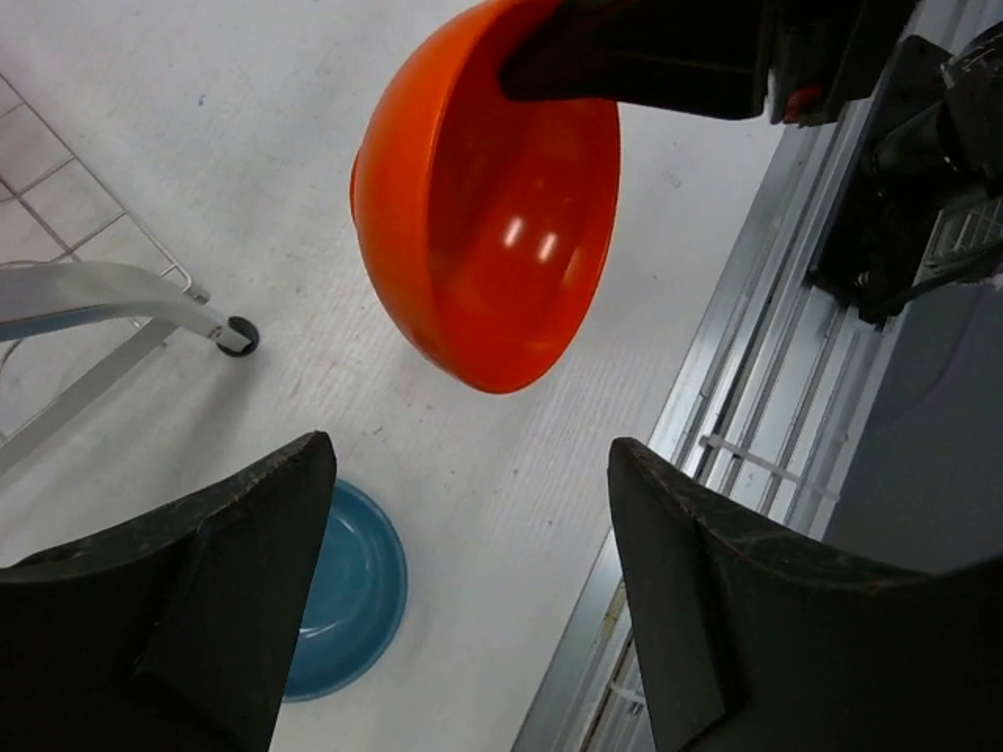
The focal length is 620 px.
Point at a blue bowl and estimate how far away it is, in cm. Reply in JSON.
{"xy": [356, 599], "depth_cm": 35.1}
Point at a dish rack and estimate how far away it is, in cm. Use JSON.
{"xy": [57, 242], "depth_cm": 35.0}
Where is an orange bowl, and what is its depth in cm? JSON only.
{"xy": [481, 195], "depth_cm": 21.5}
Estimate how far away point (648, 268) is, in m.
0.399
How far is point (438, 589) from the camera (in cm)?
36.5
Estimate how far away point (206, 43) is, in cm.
37.2
